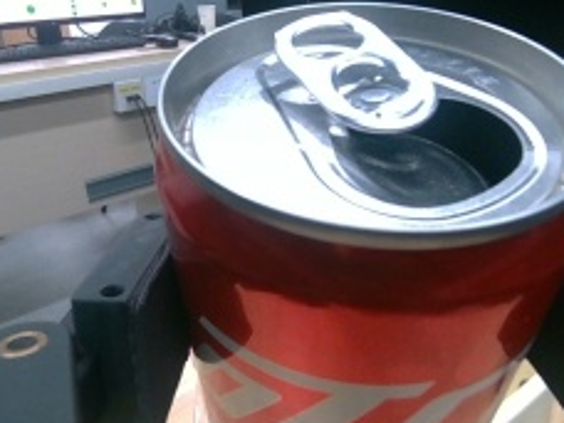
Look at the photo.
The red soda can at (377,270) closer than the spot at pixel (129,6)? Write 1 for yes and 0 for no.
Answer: 1
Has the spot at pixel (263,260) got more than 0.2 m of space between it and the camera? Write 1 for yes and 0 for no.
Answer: 0
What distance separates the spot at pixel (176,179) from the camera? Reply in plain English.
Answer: From the lens, the spot at pixel (176,179) is about 0.069 m away.
